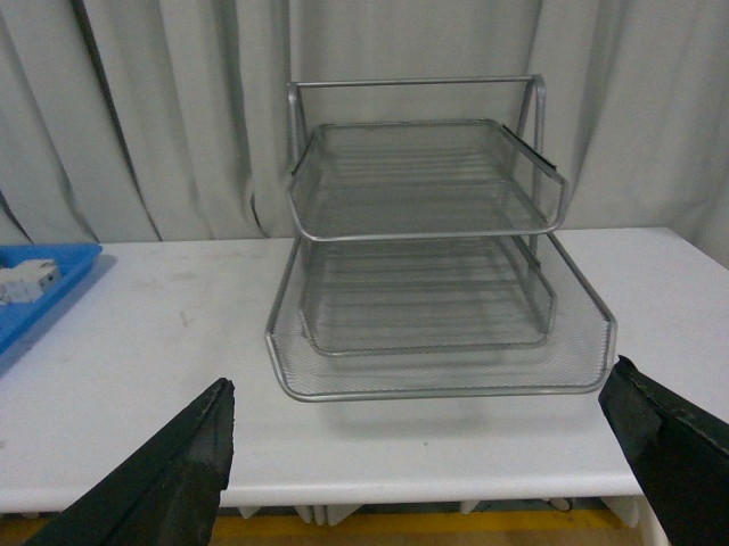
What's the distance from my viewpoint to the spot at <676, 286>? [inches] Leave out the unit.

24.2

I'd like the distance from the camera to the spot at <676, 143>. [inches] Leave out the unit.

26.5

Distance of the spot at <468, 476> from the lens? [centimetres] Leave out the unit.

37.9

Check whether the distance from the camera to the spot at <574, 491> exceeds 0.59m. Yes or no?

No.

